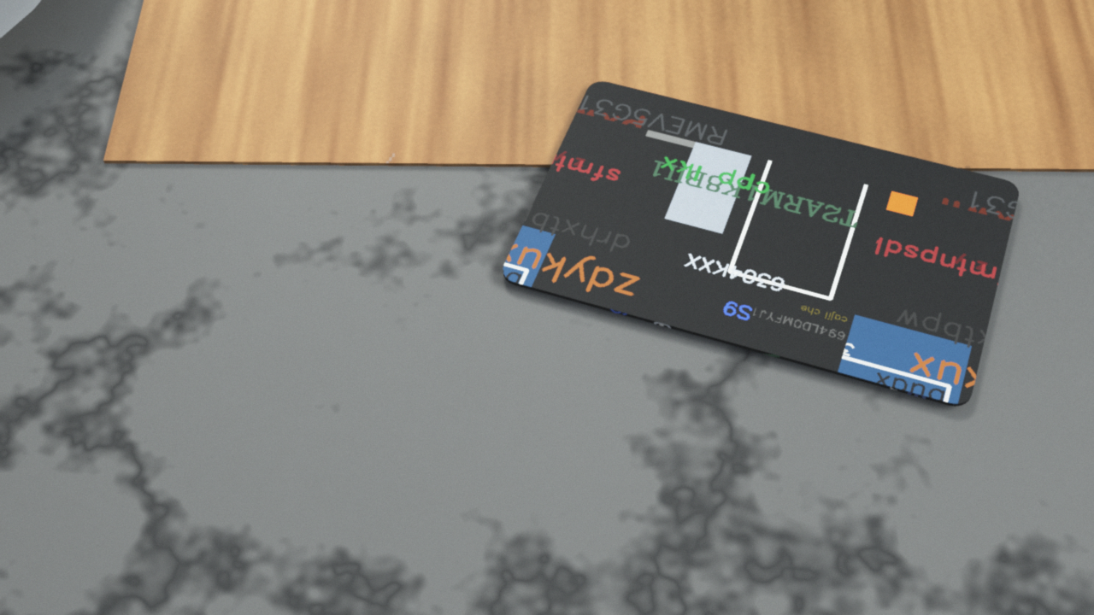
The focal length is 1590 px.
Input: Looking at this photo, what's the depth of the point at (453, 380), in centimeters? No need to be exact. Digits only.
Output: 28
Input: Compute the depth of the card at (771, 240) in camera coordinates. Answer in centimeters. No need to be exact. Digits only.
Output: 29
Input: Looking at this photo, what's the depth of the point at (361, 50), in centimeters? No need to be exact. Digits only.
Output: 33
Input: For the point at (987, 76) and the point at (585, 432), whose distance to the camera is larger?
Output: point at (987, 76)
Input: does the point at (422, 401) sit further than 70 cm away from the lens
(Y/N)
Output: N
